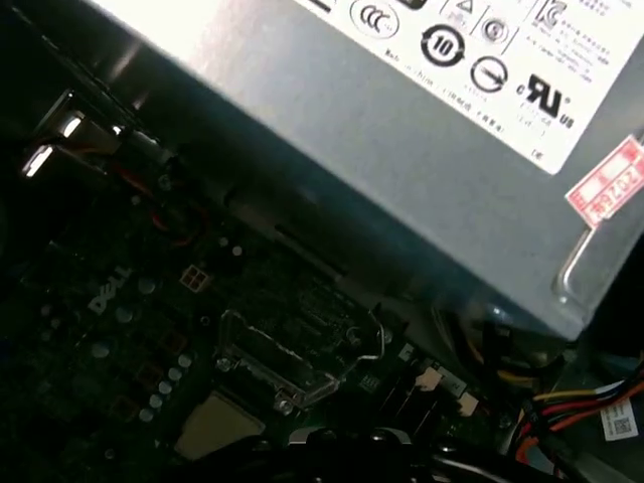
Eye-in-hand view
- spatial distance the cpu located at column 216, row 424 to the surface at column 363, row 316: 86 millimetres
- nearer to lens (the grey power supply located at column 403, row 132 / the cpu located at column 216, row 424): The grey power supply
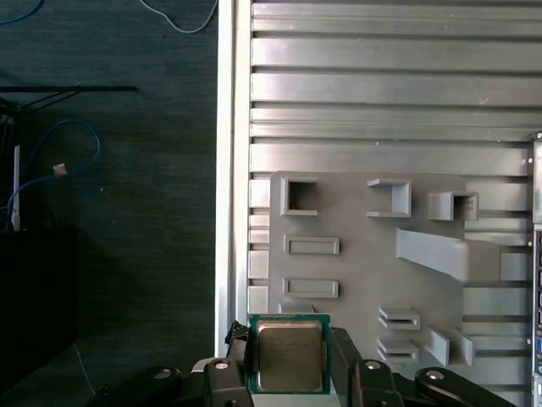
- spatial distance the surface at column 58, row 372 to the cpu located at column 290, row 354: 1449 millimetres
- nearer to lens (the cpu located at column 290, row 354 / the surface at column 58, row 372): The cpu located at column 290, row 354
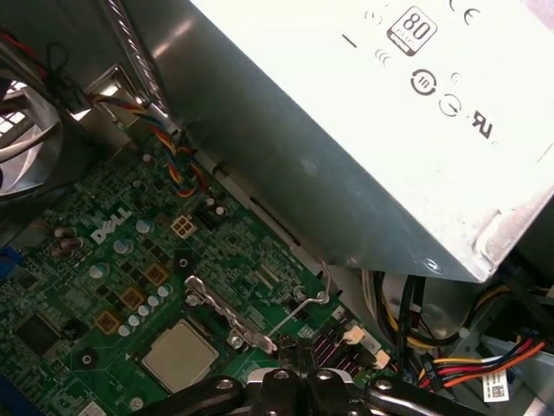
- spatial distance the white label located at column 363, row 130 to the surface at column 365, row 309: 176 millimetres
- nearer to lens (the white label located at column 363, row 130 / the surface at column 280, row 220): The white label located at column 363, row 130
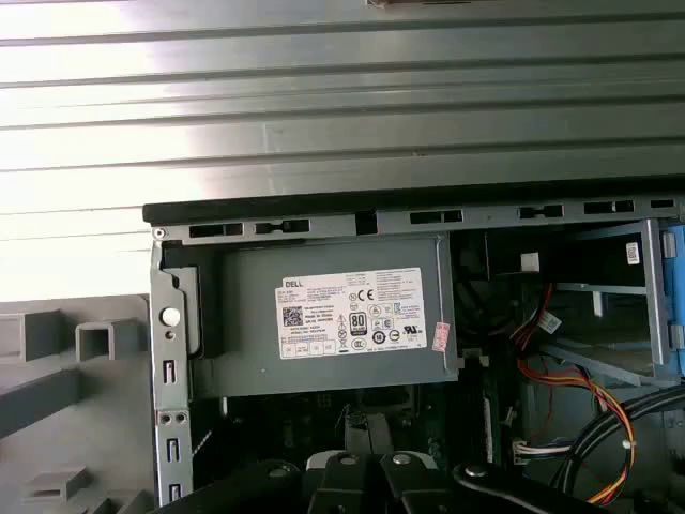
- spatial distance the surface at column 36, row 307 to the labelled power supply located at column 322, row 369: 301 millimetres
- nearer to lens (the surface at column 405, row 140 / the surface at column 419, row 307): The surface at column 419, row 307
